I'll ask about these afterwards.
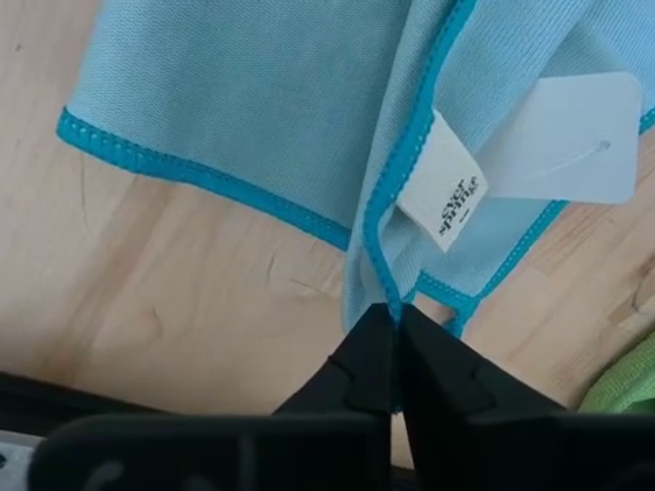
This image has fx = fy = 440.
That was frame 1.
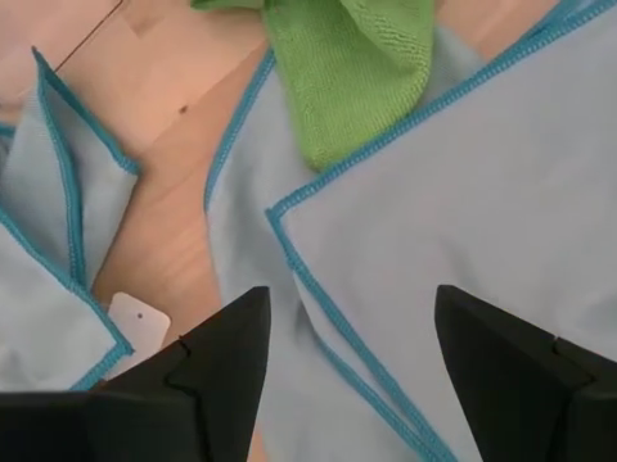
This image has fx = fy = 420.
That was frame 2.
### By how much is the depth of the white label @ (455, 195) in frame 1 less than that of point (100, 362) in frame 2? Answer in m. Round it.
0.07 metres.

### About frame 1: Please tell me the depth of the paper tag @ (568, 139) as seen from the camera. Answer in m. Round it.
0.11 metres.

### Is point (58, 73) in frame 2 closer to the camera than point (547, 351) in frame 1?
No.

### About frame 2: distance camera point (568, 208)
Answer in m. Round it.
0.19 metres.

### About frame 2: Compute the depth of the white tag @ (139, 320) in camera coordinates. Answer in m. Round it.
0.23 metres.

